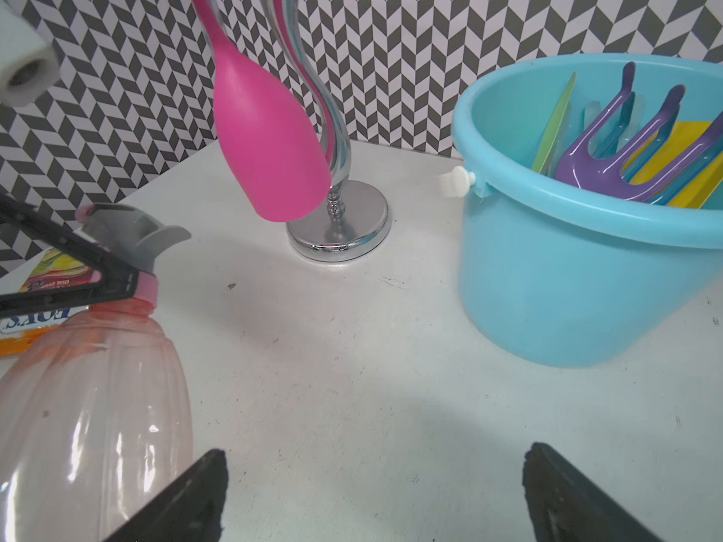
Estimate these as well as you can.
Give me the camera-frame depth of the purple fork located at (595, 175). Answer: 25.1 centimetres
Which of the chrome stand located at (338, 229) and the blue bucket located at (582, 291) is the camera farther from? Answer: the chrome stand
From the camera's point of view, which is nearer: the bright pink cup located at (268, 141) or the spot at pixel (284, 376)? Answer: the bright pink cup located at (268, 141)
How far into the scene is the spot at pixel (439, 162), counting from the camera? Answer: 52.1 centimetres
